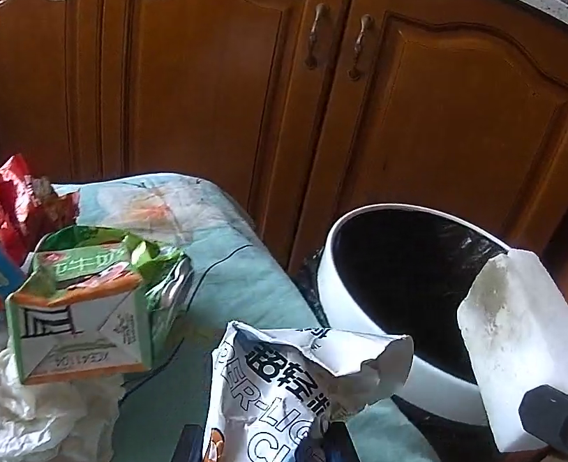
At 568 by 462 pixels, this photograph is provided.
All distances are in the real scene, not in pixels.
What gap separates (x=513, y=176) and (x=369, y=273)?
457mm

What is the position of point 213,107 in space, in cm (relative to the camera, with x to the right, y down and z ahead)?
(-12.3, -22.9, 76.3)

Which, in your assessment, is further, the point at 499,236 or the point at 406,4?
the point at 499,236

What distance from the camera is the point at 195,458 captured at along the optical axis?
0.088m

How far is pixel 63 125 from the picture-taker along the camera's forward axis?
86.7 cm

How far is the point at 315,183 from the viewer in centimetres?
78.6

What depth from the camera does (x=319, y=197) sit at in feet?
2.618

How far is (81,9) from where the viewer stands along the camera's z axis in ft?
2.346

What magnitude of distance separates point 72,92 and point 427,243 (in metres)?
0.785

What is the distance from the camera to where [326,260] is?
0.285m

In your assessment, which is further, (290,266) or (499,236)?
(290,266)

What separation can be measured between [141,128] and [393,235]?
0.625 meters

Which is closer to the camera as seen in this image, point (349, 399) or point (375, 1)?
point (349, 399)

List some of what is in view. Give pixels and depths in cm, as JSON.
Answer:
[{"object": "red wrapper", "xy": [18, 197], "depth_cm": 23.4}, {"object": "crumpled white clay packet", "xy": [294, 407], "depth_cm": 9.8}, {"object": "foam block", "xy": [529, 344], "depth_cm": 15.0}, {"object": "green carton", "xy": [84, 324], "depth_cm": 12.2}]

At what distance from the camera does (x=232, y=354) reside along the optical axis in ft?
0.354

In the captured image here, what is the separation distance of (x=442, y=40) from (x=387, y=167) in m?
0.246

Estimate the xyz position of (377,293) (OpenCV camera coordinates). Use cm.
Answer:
(8.2, 5.3, 37.2)

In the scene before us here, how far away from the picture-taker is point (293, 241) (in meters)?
0.863
